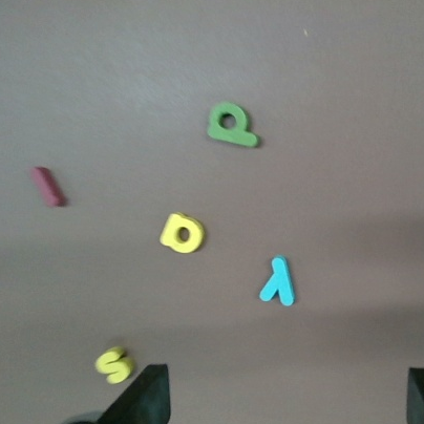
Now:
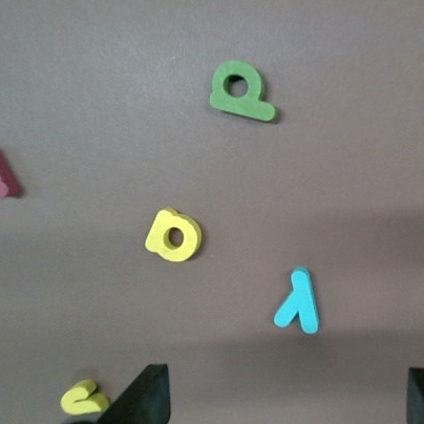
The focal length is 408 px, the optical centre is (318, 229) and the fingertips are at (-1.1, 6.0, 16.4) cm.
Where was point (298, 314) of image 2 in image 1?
[278, 291]
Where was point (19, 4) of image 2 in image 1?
[64, 63]
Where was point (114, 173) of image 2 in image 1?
[136, 187]
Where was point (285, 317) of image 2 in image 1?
[268, 294]
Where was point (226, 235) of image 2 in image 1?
[222, 232]
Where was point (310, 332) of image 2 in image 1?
[287, 305]
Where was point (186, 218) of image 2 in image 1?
[191, 220]
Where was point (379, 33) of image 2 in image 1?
[333, 79]
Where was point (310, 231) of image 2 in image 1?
[285, 228]
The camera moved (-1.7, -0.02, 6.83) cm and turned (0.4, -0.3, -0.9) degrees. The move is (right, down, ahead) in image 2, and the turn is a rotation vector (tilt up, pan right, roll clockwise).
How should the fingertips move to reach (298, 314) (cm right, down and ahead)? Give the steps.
In image 1: (278, 291)
Lens distortion: small
Without the rotation = (278, 291) rotated by (-0.4, 0.3, 0.9) degrees = (279, 293)
Shift in y = 293 − 314 = -21 px
Pixels from centre = 293 − 229 = 64 px
Depth = (focal length × move down − pixels from centre × move ahead) ÷ shift = (408 × (-0.02) − 64 × 6.83) ÷ (-21) = (-8.16 − 437.12) ÷ (-21) = -445.28 ÷ (-21) = 21.2 cm
Right of the camera = (x − centre x) × depth ÷ focal length = (298 − 318) × 21.2 ÷ 408 = -1.0 cm
Down from the camera = (y − centre y) × depth ÷ focal length = (314 − 229) × 21.2 ÷ 408 = 4.4 cm
Offset = (right, down, depth) − fingertips = (-1.0, 4.4, 21.2) − (-1.1, 6.0, 16.4) = (0.1, -1.6, 4.8) cm
Between the fingers? no
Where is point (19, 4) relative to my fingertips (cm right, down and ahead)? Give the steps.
In image 1: (64, 63)
Lens distortion: small
Without the rotation = (64, 63) rotated by (-0.4, 0.3, 0.9) degrees = (70, 63)
Shift in y = 63 − 4 = 59 px
Pixels from centre = 63 − 229 = -166 px
Depth = (focal length × move down − pixels from centre × move ahead) ÷ shift = (408 × (-0.02) − (-166) × 6.83) ÷ 59 = (-8.16 − (-1133.78)) ÷ 59 = 1125.62 ÷ 59 = 19.1 cm
Right of the camera ≈ -14.2 cm
Down from the camera ≈ -10.7 cm
Offset = (right, down, depth) − fingertips = (-14.2, -10.7, 19.1) − (-1.1, 6.0, 16.4) = (-13.1, -16.7, 2.7) cm
Between the fingers? no
